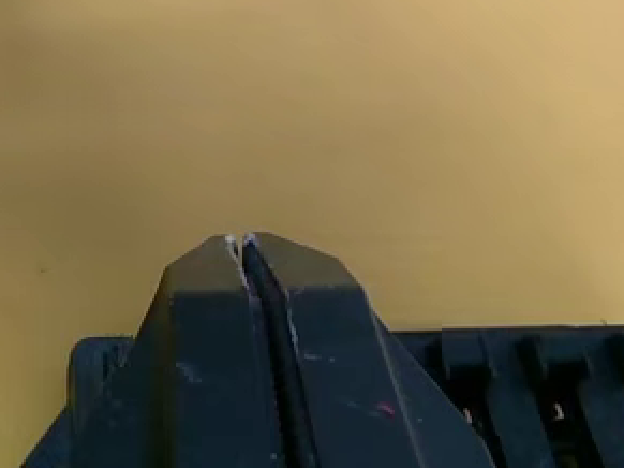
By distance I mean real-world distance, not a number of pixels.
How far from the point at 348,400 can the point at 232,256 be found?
0.082 ft

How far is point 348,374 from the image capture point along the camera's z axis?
2.72 inches

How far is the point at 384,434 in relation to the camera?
0.214ft

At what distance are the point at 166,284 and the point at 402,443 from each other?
26 mm

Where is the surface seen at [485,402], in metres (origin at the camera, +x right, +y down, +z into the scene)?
(0.025, 0.025, 0.132)

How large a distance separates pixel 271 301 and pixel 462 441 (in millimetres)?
20

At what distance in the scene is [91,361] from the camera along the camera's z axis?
0.13 m

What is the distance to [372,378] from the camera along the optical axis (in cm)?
6.9

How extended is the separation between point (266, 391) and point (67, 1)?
0.14 m

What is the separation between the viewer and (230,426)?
6.3cm

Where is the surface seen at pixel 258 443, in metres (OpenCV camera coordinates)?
(-0.004, 0.015, 0.063)

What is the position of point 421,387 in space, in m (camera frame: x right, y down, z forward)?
(0.009, 0.012, 0.072)

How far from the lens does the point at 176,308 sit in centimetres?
7.2

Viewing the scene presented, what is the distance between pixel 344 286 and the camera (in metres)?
0.08

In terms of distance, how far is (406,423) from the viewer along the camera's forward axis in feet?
0.22

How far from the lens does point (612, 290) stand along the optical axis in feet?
0.59
